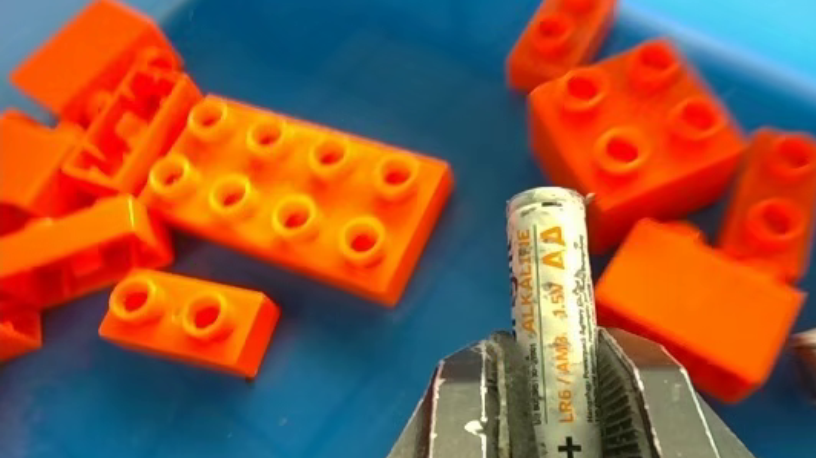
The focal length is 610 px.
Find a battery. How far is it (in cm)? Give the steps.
Pixel: (552, 328)
Edges: (518, 337), (597, 329)
Size in the image = sqrt((597 - 518)^2 + (337 - 329)^2) = 79 px
Actual size ≈ 1.2 cm
Depth = focal length * actual size / size in the image = 610 * 1.2 / 79 = 9.3 cm
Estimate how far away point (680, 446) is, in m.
0.065
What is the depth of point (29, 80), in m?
0.136
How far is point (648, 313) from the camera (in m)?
0.106
